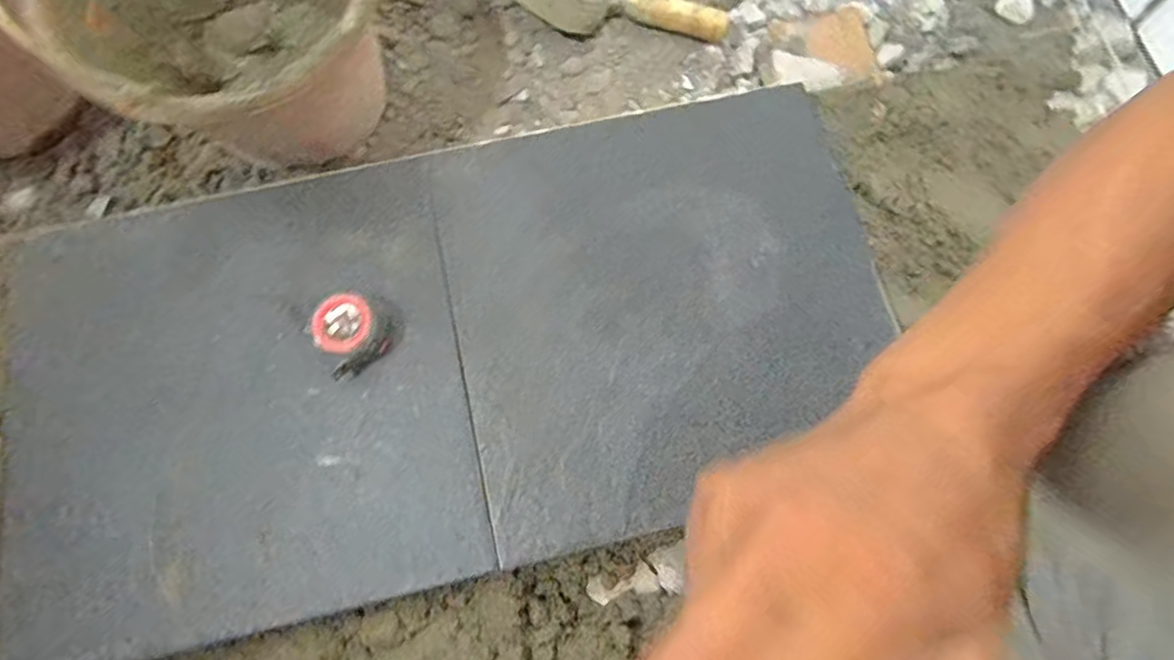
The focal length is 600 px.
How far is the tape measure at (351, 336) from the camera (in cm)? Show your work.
Edge pixels: (331, 295), (370, 364)
Actual size ≈ 7.0 cm
Size in pixels = √((370 - 331)² + (364 - 295)²) = 79 px
Depth = focal length × actual size / size in pixels = 600 × 7.0 / 79 = 53.2 cm
